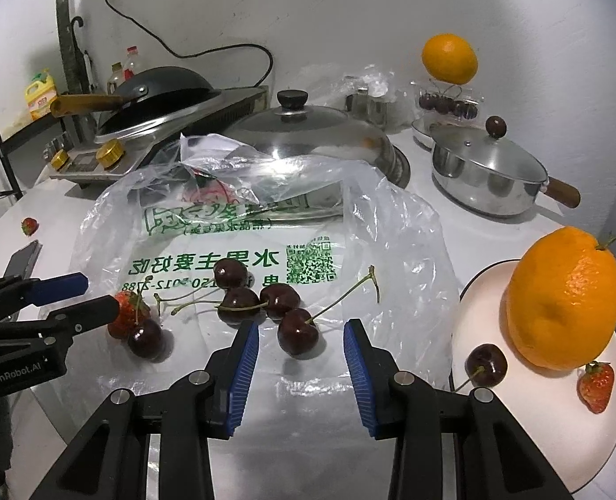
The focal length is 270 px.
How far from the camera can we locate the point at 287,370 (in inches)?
6.35

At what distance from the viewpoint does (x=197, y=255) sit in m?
0.244

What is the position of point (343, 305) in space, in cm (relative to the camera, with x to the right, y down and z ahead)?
(2.6, 4.0, 19.2)

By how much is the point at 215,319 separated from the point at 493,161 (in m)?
0.318

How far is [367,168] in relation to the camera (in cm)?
19.6

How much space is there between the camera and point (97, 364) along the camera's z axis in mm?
153

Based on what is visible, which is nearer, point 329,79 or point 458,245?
point 458,245

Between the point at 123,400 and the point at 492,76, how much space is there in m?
0.682

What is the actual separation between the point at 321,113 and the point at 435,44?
0.228 m

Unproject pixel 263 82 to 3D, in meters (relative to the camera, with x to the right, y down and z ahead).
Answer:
(-0.107, -0.417, 0.579)

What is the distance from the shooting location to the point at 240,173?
24.8cm

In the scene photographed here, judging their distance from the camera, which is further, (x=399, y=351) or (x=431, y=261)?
(x=431, y=261)

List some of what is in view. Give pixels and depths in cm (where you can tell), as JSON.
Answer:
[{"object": "strawberry", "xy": [597, 386]}, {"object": "white plate", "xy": [482, 284], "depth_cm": 16.9}, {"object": "small lidded pot", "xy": [489, 171], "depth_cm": 23.4}, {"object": "lidded wok", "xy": [309, 136], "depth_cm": 30.4}, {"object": "cherry", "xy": [486, 365], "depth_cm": 12.3}]

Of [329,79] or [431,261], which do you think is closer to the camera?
[431,261]

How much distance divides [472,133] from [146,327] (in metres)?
0.401

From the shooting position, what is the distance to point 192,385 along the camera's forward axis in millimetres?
70

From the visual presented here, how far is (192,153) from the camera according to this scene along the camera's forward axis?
25.2 cm

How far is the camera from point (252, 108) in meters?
0.516
